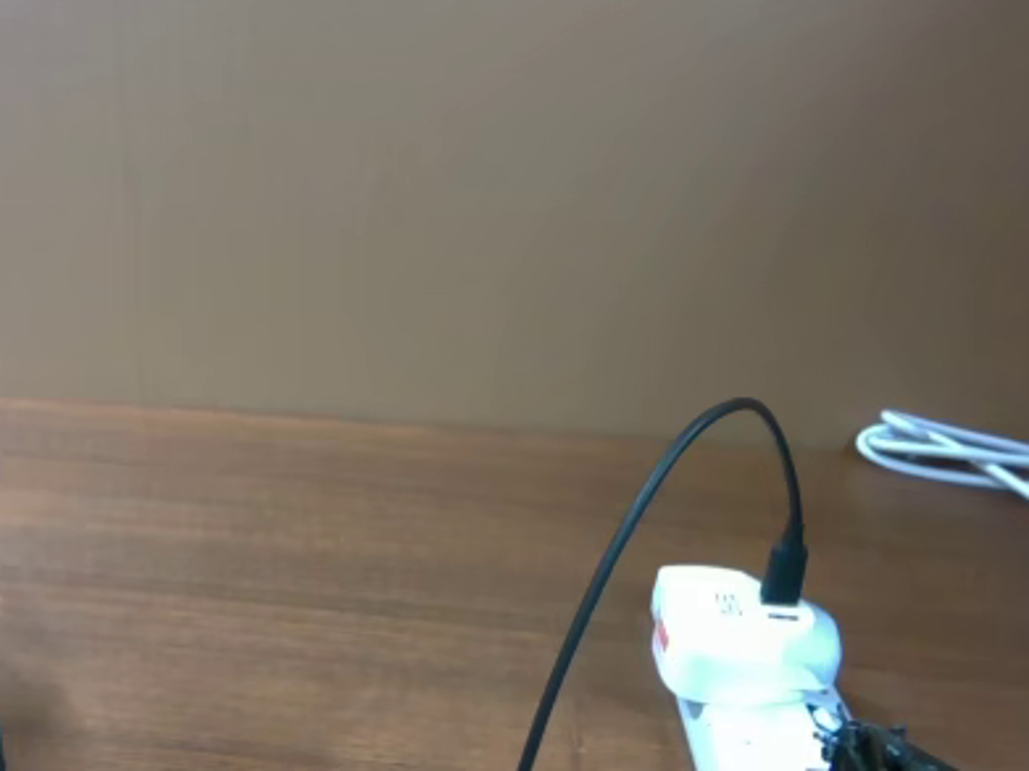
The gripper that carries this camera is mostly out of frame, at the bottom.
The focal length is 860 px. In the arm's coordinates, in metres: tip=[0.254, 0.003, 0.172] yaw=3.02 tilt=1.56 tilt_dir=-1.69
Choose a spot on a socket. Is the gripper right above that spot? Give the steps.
Socket: at (740, 672)
Where the gripper would land: below the image
Error right in the image ≈ 0.133 m
Error up in the image ≈ 0.192 m
Image right, in the arm's axes = (cos(yaw), sin(yaw)) = (cos(3.02), sin(3.02)) = (-0.993, 0.121)
Image up, in the arm's axes = (-sin(yaw), cos(yaw)) = (-0.121, -0.993)
Move = error right × image right + error up × image up = 0.133 × (-0.993, 0.121) + 0.192 × (-0.121, -0.993) = (-0.155, -0.175) m
Goal = tip + move = (0.254, 0.003) + (-0.155, -0.175) = (0.099, -0.172) m
Length of the move = √((-0.155)² + (-0.175)²) = 0.234 m
Lined up (within 0.02 m)? 0.234 ≥ 0.02, so no
